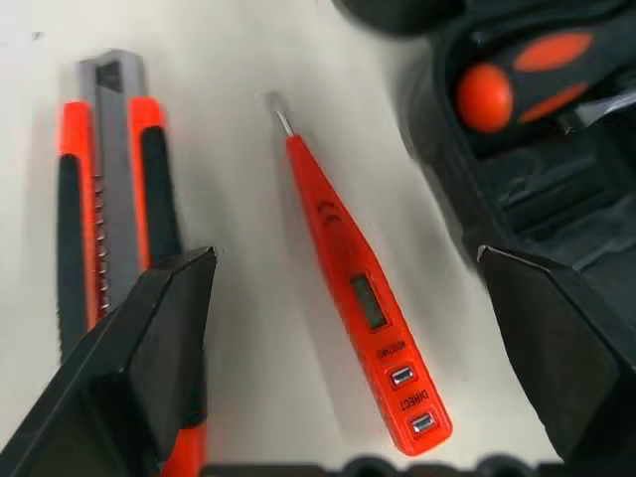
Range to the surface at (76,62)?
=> approximately 5.0 in
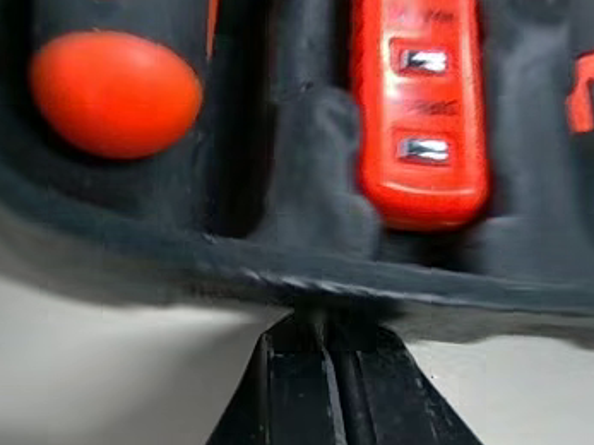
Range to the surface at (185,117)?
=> approximately 3.9 in
